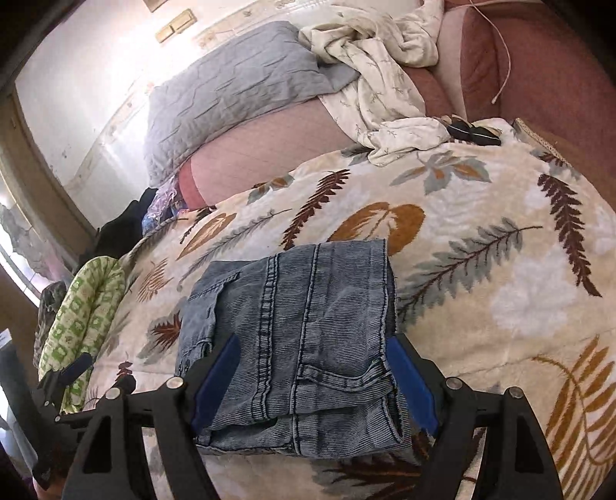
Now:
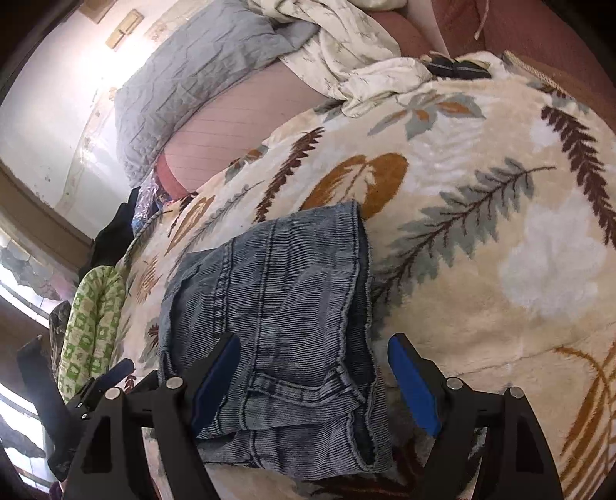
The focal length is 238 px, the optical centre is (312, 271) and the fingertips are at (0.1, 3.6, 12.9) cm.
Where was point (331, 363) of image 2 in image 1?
[374, 354]
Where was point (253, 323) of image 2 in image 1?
[298, 326]
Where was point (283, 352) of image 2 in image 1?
[326, 350]
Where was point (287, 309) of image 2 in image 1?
[330, 316]
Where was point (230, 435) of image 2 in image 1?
[274, 419]
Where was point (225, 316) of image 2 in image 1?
[272, 318]
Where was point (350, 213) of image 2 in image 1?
[382, 249]
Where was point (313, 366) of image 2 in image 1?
[354, 361]
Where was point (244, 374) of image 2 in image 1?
[289, 367]
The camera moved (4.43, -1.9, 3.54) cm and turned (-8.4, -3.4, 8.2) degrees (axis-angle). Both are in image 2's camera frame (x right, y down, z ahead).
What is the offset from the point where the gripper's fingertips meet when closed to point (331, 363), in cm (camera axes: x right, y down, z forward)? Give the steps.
Same point in image 1: (374, 354)
Lens distortion: too large to triangulate
Depth by eye ≈ 11.0 cm
Right of the camera ≈ 0.9 cm
Down from the camera ≈ 4.5 cm
From the fingertips = (right, down, depth) - fingertips = (0.9, 4.5, 11.0) - (0.1, 3.6, 12.9) = (0.8, 0.9, -1.9) cm
Would the fingertips close on that exact spot? yes
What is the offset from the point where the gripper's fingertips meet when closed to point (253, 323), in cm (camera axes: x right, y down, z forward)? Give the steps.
Same point in image 1: (298, 326)
Lens distortion: small
Corrected for the turn = (298, 326) rotated by (8.4, 3.4, -8.2) degrees = (318, 291)
Disparity in x = 318 - 253 = 65 px
Pixels from centre = 318 - 312 = 6 px
Depth = (focal length · move right - pixels from centre · move ahead) / disparity = (238 · 4.43 - 6 · 3.54) / 65 = (1054.34 - 21.24) / 65 = 1033.1 / 65 = 15.9 cm
Right of the camera ≈ -4.0 cm
Down from the camera ≈ 3.6 cm
From the fingertips = (right, down, depth) - fingertips = (-4.0, 3.6, 15.9) - (0.1, 3.6, 12.9) = (-4.1, 0.0, 3.0) cm
Would the fingertips close on that exact spot? no
